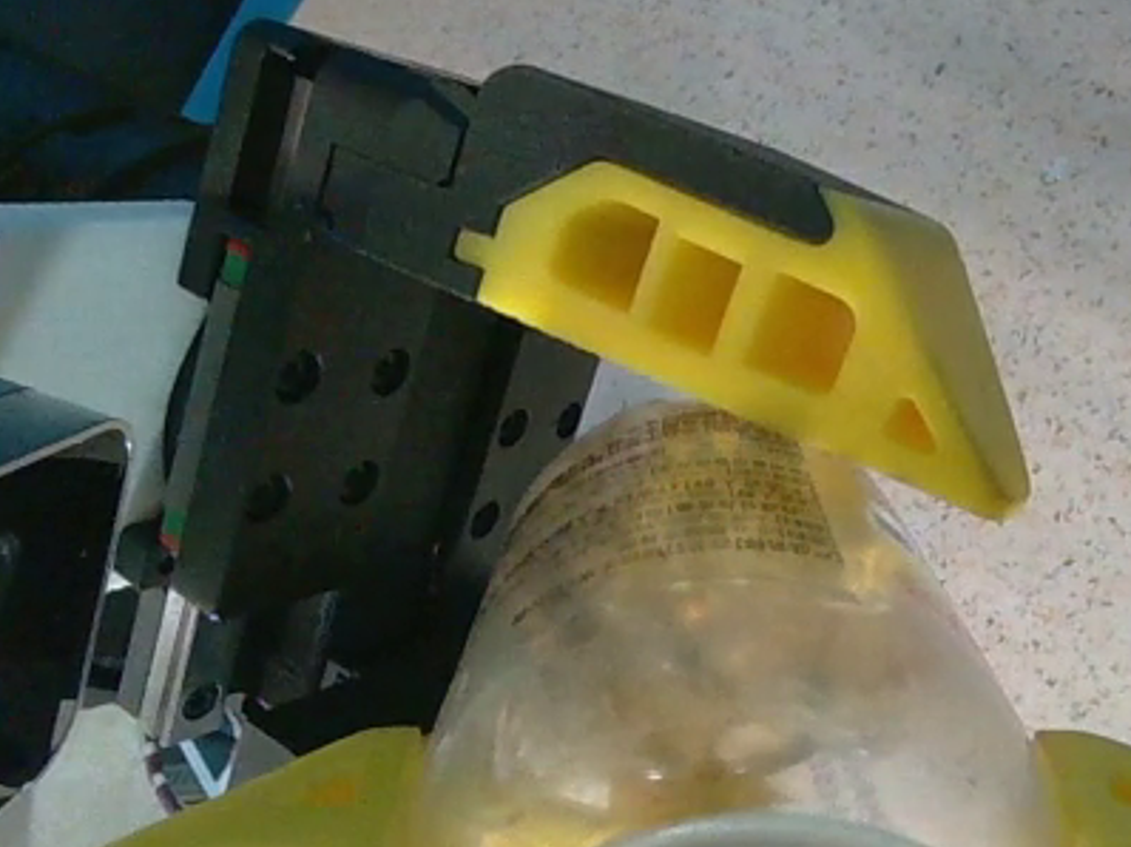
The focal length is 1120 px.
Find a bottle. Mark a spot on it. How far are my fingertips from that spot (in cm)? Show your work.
Where the fingertips would meet: pixel (739, 800), depth ≈ 9.3 cm
Bottle: pixel (723, 817), depth ≈ 6.6 cm
Forward = object depth − fingertip depth = 6.6 − 9.3 = -2.7 cm
Right of the fingertips ≈ -0.1 cm
Down from the fingertips ≈ -0.9 cm
Total distance = √(forward² + right² + down²) = √((-2.7)² + (-0.1)² + (-0.9)²) = 2.8 cm
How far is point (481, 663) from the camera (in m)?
0.093
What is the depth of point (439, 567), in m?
0.173
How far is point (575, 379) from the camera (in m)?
0.179
